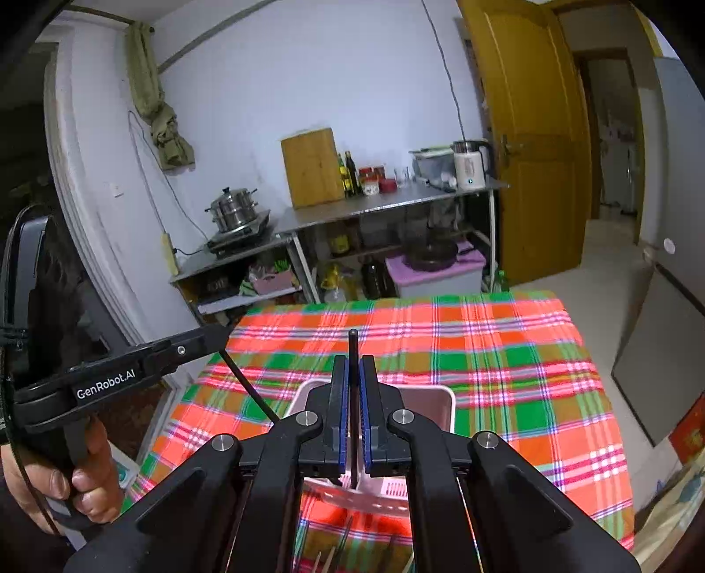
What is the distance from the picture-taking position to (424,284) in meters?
1.375

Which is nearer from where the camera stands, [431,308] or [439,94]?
[431,308]

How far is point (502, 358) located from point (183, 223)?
5.698ft

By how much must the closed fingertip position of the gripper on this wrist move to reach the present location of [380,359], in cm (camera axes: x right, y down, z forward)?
(4.8, 6.9, 31.0)

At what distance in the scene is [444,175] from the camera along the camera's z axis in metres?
1.320

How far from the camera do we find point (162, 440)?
0.367 m

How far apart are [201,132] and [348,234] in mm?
1174

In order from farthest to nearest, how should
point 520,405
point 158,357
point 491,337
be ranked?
point 491,337, point 520,405, point 158,357

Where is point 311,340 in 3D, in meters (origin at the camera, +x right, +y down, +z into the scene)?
(-0.080, 0.090, 0.545)

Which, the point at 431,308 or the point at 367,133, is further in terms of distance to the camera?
the point at 367,133

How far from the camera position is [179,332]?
128.7 centimetres

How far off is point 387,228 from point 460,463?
1.607 m

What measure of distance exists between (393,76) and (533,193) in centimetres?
107.5

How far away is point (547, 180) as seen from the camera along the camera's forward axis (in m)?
1.198

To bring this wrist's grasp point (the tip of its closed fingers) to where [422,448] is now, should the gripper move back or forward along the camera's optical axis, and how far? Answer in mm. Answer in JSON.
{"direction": "back", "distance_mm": 64}

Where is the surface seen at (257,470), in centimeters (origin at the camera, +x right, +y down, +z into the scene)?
(-2.4, 4.4, 5.6)

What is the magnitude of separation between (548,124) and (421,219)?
105.4 centimetres

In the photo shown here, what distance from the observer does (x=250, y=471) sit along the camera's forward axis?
0.062 metres

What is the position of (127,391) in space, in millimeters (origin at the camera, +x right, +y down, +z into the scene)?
(-95, 40, 80)

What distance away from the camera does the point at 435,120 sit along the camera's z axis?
1.346 m

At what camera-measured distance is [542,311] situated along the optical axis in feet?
1.427

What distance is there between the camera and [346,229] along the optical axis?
5.167 ft

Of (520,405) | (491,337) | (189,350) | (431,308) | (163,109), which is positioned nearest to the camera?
(189,350)

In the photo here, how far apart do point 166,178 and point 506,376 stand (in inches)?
71.80

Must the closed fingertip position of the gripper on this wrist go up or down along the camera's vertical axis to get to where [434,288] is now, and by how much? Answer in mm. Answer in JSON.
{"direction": "up", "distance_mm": 76}

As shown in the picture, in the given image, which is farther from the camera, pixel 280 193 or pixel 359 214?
pixel 280 193

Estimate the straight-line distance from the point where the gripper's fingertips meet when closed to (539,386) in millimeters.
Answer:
332
